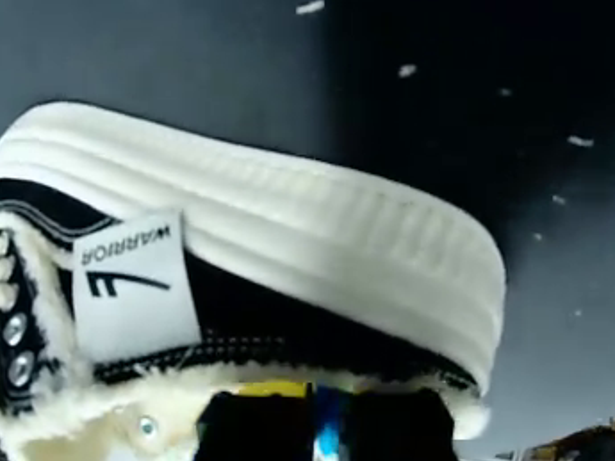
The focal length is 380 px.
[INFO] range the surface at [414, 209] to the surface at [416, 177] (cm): 0.8
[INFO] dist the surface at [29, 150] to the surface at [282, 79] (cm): 11.4
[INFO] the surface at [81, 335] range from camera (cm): 8.2
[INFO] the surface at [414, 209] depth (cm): 8.6
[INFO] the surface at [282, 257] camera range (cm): 8.4
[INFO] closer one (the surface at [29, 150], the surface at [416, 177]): surface at [416, 177]
